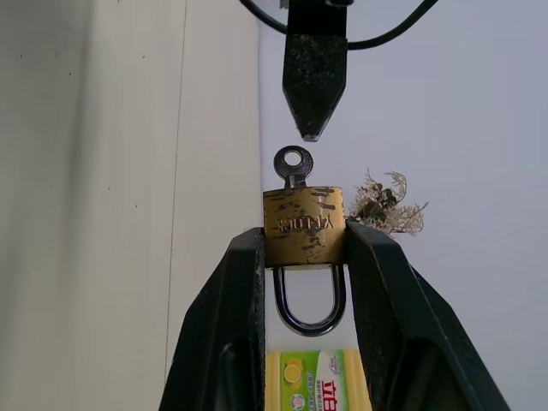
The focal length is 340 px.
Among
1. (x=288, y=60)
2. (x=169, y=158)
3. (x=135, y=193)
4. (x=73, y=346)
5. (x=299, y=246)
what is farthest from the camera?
(x=169, y=158)

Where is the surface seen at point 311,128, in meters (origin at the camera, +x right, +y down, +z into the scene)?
(0.016, -0.030, 0.131)

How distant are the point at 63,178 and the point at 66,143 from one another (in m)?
0.02

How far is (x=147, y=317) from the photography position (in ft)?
0.94

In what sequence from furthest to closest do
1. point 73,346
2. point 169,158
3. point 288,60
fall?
point 169,158 → point 73,346 → point 288,60

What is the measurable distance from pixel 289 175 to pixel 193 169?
301 millimetres

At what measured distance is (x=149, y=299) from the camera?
289 mm

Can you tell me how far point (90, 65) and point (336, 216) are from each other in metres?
0.23

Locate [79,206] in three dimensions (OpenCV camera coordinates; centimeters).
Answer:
(-12.4, 0.1, 21.9)

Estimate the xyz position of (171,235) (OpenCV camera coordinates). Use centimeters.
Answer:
(-9.7, 3.0, 33.3)

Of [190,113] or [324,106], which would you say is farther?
[190,113]

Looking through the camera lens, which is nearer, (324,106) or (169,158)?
(324,106)

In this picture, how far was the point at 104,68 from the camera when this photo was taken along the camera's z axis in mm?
257

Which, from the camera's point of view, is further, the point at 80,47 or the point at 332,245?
the point at 80,47

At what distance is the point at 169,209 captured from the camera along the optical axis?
334 millimetres

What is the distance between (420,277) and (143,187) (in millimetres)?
266

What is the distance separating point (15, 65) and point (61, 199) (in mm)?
78

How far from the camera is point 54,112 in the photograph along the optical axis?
207 mm

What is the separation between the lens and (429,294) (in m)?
0.07

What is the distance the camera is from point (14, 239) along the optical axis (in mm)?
173

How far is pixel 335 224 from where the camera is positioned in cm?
9.9

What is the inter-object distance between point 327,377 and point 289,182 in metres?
0.47

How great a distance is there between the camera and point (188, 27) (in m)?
0.41
